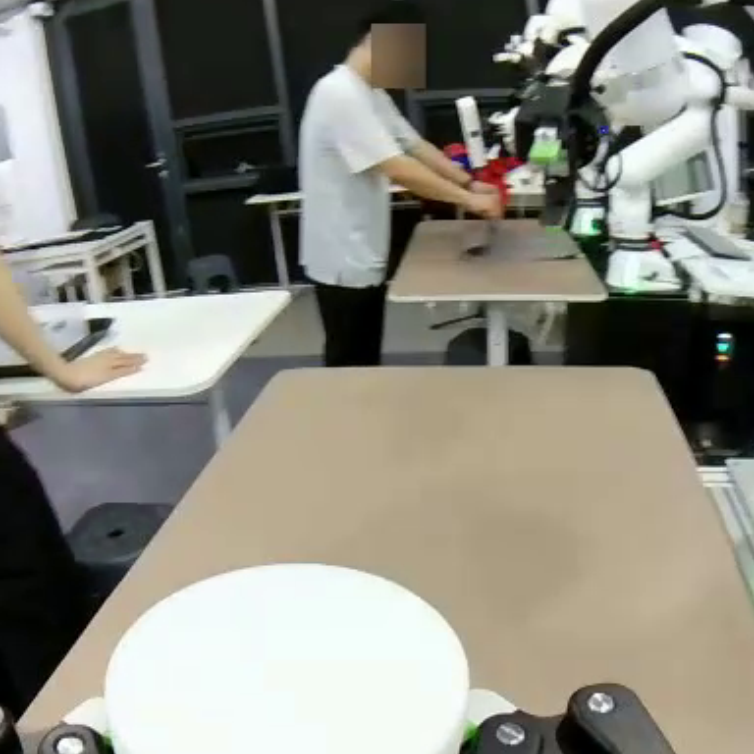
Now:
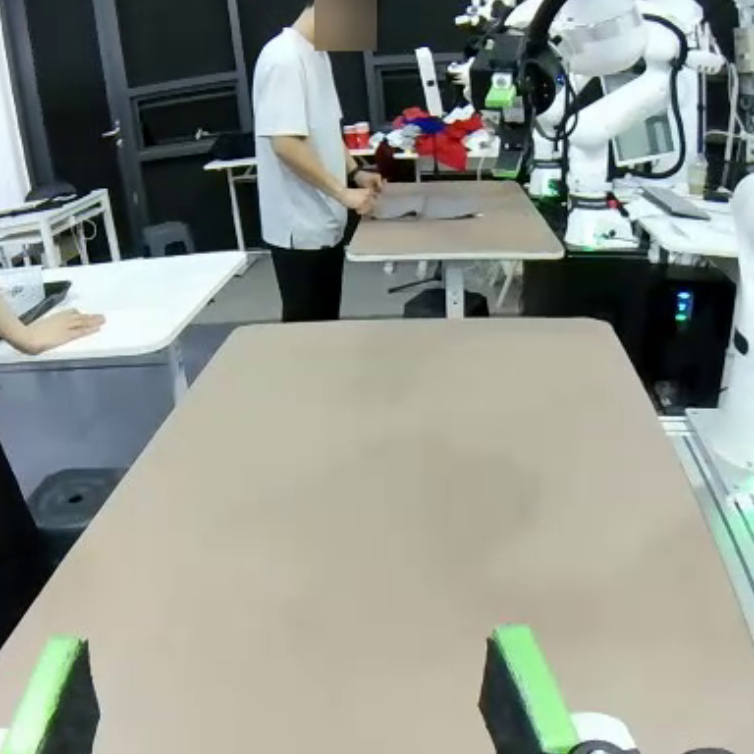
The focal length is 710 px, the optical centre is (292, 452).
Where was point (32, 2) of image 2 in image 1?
[75, 32]
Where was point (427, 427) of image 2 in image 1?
[469, 480]
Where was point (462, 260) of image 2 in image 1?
[504, 301]
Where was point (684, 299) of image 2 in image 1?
[725, 340]
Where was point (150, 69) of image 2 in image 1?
[194, 101]
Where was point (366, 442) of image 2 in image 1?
[408, 496]
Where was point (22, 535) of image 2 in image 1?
[61, 568]
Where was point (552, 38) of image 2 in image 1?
[595, 87]
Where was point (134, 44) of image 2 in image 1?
[178, 76]
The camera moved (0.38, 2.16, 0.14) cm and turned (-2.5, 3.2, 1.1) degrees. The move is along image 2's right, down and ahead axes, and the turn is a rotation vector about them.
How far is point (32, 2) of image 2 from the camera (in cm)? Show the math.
Match in image 1: (75, 32)
Lens distortion: too large to triangulate
Depth by eye ≈ 467.2 cm
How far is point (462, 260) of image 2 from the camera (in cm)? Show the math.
Match in image 1: (504, 301)
Lens distortion: too large to triangulate
Depth by eye ≈ 183.8 cm
